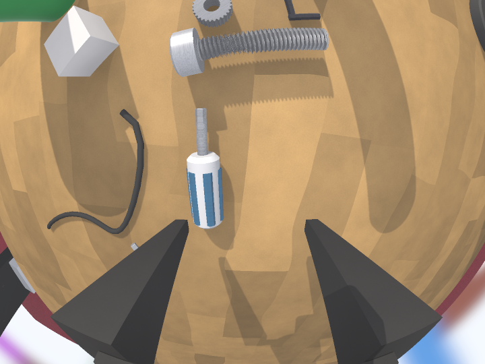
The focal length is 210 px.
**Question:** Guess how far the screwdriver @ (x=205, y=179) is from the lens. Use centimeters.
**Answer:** It's about 13.3 centimeters away.

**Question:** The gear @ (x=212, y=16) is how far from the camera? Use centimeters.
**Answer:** I'd say 10.0 centimeters.

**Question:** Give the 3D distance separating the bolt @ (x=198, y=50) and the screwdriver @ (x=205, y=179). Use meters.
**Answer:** ~0.081 meters

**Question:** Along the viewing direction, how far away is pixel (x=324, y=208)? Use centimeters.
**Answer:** Its depth is about 17.0 centimeters.

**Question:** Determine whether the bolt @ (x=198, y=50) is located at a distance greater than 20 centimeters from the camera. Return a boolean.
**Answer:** false

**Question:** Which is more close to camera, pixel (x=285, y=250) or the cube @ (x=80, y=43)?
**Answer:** The cube @ (x=80, y=43) is closest.

